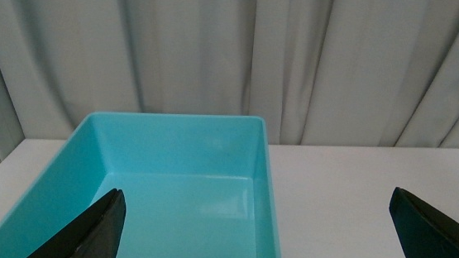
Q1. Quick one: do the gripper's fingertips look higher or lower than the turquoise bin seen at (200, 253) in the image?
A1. In the image, the gripper's fingertips appear higher than the turquoise bin seen at (200, 253).

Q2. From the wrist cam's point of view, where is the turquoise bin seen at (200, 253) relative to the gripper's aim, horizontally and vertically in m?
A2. Go 0.034 m to the left and 0.250 m down.

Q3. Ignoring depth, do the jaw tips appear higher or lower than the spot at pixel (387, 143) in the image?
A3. The jaw tips are lower in the image.

